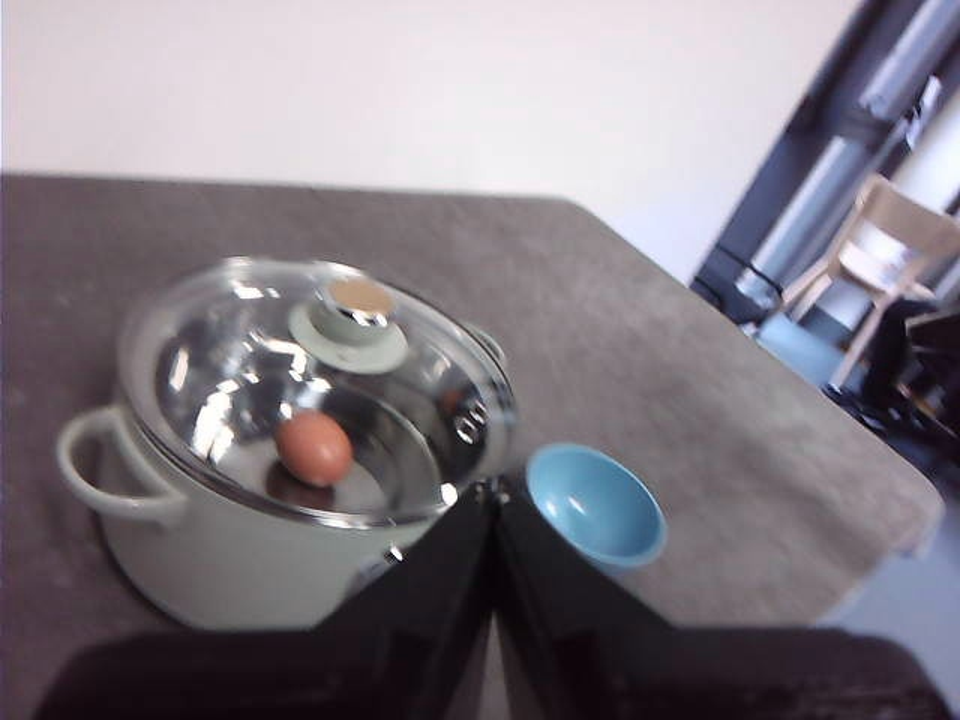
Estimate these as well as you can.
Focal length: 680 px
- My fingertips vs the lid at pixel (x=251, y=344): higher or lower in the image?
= lower
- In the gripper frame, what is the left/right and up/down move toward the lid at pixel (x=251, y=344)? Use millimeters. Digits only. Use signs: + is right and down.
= [-162, 79]
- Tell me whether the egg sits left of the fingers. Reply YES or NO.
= YES
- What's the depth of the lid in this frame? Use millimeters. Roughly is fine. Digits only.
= 462
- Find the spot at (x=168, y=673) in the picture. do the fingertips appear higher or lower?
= higher
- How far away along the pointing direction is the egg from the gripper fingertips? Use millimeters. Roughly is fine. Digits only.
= 305
